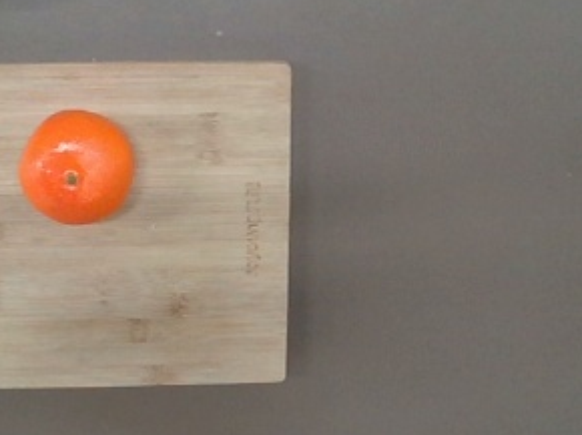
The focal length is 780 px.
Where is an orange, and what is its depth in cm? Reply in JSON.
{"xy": [79, 159], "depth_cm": 49.0}
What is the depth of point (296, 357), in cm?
59.7
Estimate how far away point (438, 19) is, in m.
0.547
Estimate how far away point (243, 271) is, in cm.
56.9
